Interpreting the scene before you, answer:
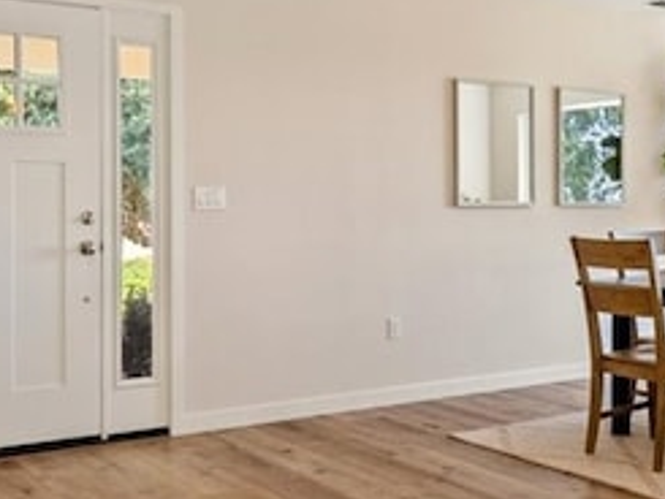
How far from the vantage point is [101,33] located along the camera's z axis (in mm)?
4609

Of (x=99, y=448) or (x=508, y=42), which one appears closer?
(x=99, y=448)

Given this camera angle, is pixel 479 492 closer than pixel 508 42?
Yes

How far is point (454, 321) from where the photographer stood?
565 cm

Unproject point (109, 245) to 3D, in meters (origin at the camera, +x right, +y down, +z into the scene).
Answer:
(-1.00, -0.02, 4.64)

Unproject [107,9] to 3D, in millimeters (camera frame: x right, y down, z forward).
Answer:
(-1012, -1093, 4620)

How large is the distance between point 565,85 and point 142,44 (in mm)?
2660

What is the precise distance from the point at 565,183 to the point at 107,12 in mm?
2927

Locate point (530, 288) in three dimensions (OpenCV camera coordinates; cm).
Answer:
(120, 24, 594)

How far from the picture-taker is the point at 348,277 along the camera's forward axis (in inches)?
208

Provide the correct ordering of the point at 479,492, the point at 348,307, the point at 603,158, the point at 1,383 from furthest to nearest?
the point at 603,158 > the point at 348,307 > the point at 1,383 > the point at 479,492

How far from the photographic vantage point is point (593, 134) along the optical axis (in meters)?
6.17

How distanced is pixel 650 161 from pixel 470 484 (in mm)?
3395

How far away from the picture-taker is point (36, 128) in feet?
14.7

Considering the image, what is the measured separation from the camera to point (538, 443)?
443cm

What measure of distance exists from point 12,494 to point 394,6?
3099 millimetres

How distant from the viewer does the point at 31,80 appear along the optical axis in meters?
4.48

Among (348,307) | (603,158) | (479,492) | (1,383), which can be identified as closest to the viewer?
(479,492)

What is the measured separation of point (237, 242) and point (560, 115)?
2264 millimetres

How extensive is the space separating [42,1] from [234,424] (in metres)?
2.14

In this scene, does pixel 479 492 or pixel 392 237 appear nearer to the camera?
pixel 479 492

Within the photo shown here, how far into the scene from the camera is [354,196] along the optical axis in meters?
5.28

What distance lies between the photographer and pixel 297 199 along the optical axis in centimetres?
510
